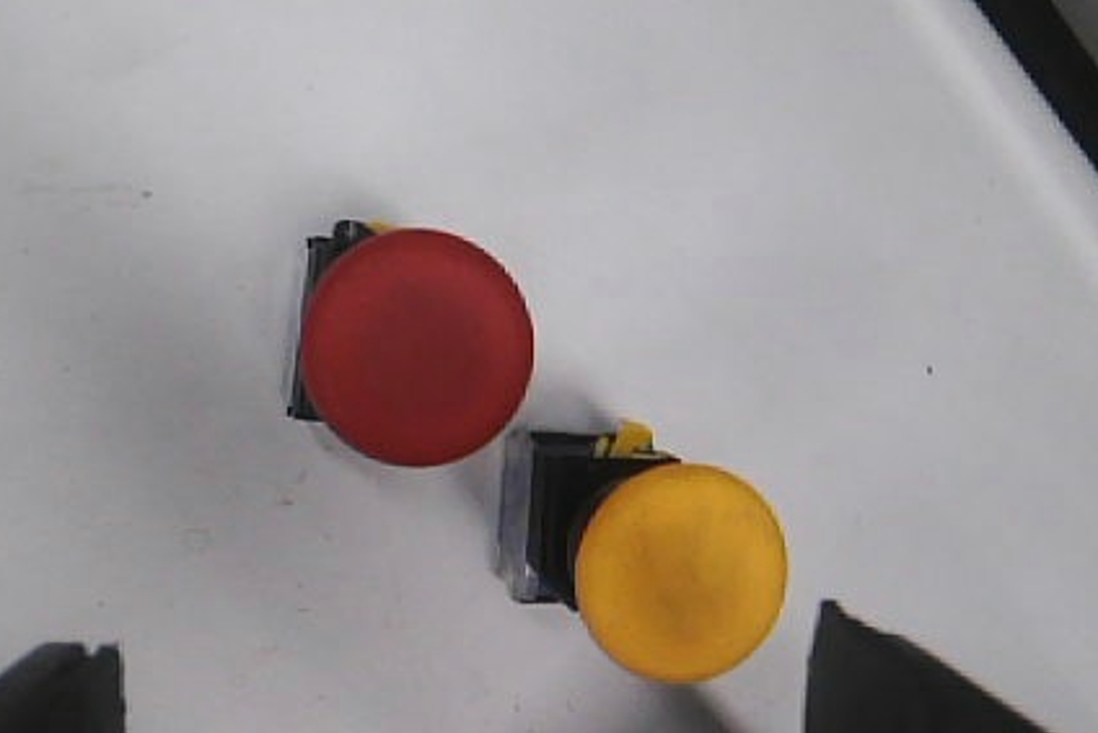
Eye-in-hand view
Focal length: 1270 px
Suppose the red button located at [420, 327] got nudged directly toward the yellow button located at [679, 573]. Would it move to the left or right in the image?
Options: right | left

right

Sweeping across the picture rightward, which of the red button located at [420, 327] or the yellow button located at [679, 573] gets touched last?
Options: the red button | the yellow button

the yellow button

